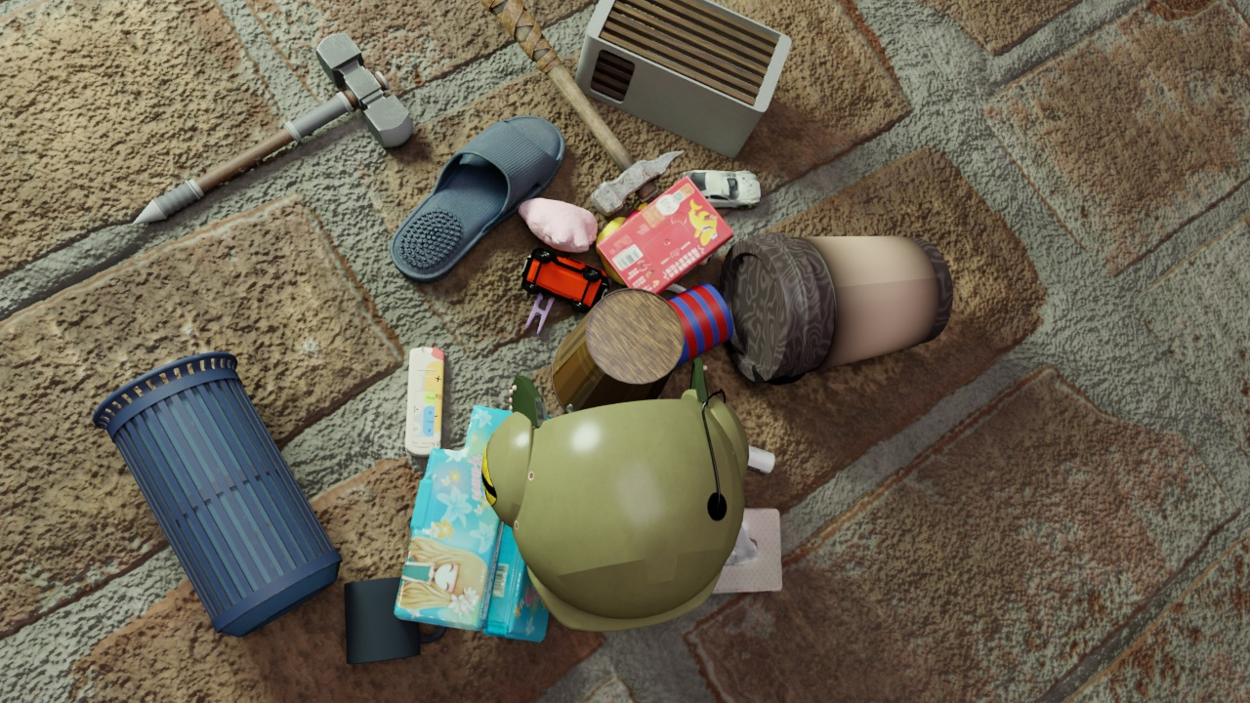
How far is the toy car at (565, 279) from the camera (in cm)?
103.9
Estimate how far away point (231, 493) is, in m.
0.80
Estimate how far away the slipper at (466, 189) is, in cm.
103.5
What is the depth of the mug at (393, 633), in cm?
90.7
